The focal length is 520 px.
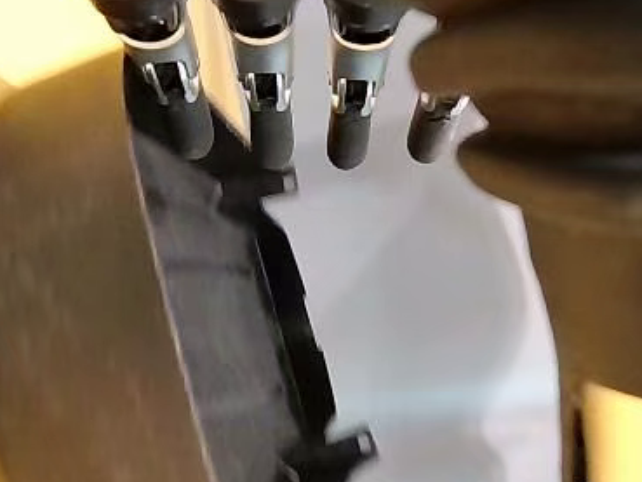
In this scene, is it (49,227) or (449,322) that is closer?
(49,227)

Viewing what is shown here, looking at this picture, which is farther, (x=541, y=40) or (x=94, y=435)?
(x=94, y=435)

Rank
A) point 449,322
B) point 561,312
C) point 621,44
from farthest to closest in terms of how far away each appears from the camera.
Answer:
point 449,322 → point 561,312 → point 621,44

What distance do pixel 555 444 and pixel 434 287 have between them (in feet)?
0.94

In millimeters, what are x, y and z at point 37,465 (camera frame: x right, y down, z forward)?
(-65, 51, 120)

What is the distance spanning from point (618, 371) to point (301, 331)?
0.33m

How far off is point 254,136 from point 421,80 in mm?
117

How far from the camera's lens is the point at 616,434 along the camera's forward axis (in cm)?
6.7

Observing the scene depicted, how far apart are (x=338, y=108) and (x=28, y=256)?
0.10 metres

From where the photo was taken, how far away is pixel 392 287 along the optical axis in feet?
2.54

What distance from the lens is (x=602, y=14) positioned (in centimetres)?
5.0

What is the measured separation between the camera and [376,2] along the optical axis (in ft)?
0.33

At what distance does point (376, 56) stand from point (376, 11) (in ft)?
0.08

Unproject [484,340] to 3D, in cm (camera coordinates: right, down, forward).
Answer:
(24.0, 14.6, 77.0)

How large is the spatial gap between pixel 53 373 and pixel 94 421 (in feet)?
0.05

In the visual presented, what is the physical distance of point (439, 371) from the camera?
0.78m

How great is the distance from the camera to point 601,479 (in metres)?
0.07

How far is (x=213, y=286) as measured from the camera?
30.5cm

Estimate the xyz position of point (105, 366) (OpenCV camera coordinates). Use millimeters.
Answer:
(-47, 27, 114)

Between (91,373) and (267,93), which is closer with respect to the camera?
(91,373)

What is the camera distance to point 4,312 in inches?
4.67

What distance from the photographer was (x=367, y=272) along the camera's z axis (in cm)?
77.6

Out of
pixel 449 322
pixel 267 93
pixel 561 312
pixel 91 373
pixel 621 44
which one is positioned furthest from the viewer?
pixel 449 322
